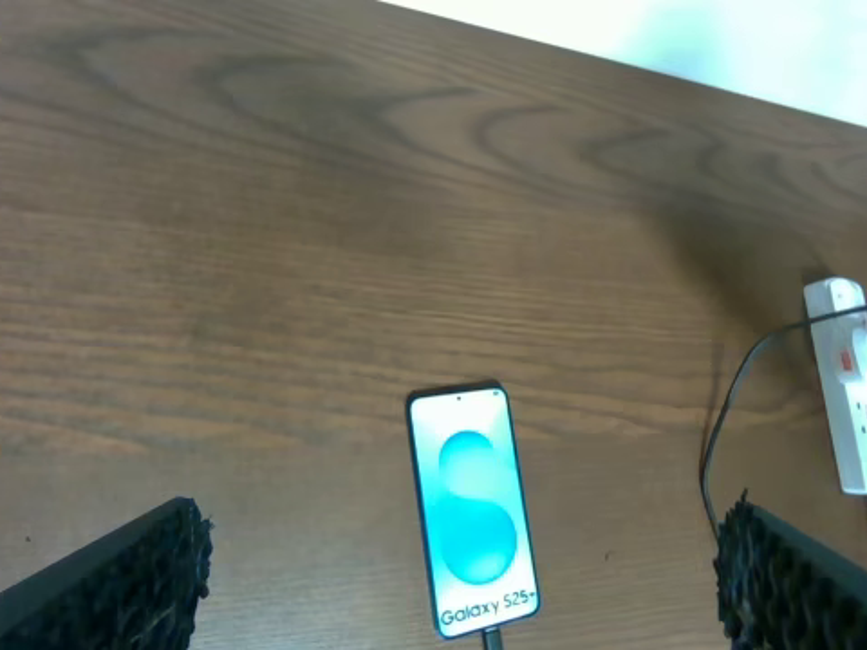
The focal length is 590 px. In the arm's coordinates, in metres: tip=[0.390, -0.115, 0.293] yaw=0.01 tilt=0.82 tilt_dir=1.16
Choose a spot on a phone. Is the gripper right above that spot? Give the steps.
Phone: at (470, 493)
Spot straight below the gripper: (271, 503)
Offset right in the image ≈ 0.128 m
Offset up in the image ≈ 0.007 m
Image right, in the arm's axes = (cos(yaw), sin(yaw)) = (cos(0.01), sin(0.01)) = (1.000, 0.010)
Image up, in the arm's axes = (-sin(yaw), cos(yaw)) = (-0.010, 1.000)
Move = offset right · image right + offset up · image up = 0.128 · (1.000, 0.010) + 0.007 · (-0.010, 1.000) = (0.128, 0.008) m
New position = tip + move = (0.390, -0.115) + (0.128, 0.008) = (0.518, -0.107) m
Distance to move = √(0.128² + 0.008²) = 0.128 m
Lined up (within 0.02 m)? 0.128 ≥ 0.02, so no
